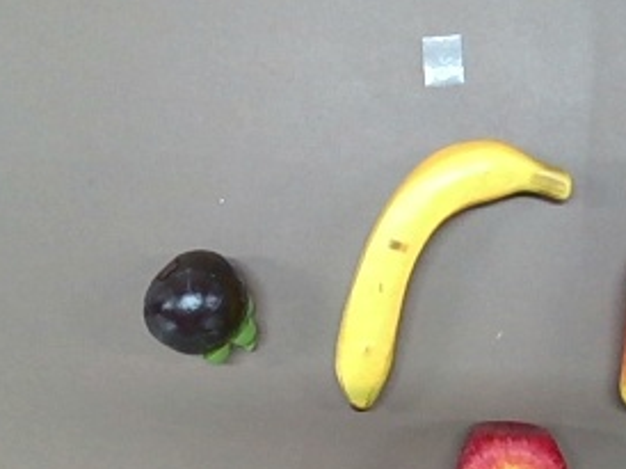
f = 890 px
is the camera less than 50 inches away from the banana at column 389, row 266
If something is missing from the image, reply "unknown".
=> Yep.
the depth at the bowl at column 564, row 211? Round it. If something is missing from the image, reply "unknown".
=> unknown
